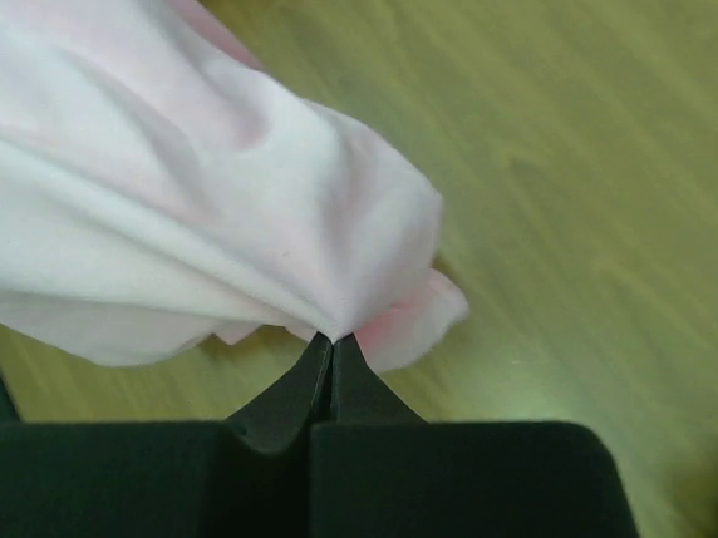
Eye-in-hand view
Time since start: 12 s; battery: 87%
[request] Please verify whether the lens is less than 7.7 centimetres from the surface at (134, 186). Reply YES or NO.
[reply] NO
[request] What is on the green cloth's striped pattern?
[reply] The cloth isn't green or striped; it is plain pale pink.
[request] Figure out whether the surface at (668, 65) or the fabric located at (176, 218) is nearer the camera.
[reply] fabric located at (176, 218)
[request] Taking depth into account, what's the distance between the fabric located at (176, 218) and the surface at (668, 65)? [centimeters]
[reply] 38.6
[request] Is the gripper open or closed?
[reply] Closed, pinching the cloth.
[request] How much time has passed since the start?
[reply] 12 seconds have passed since the start.
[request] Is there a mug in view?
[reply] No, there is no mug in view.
